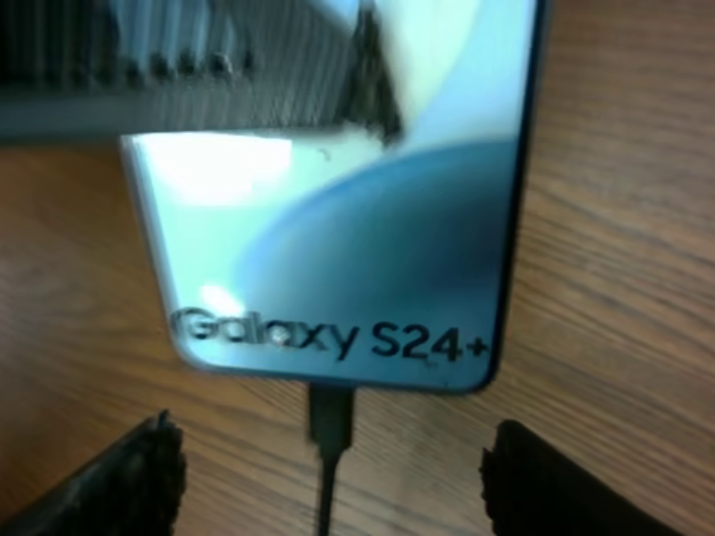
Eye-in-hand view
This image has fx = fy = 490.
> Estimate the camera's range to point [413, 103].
0.081 m
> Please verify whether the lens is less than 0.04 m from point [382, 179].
no
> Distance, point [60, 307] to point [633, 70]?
0.350 m
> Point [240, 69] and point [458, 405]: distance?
0.195 m
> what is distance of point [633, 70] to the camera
0.207 m
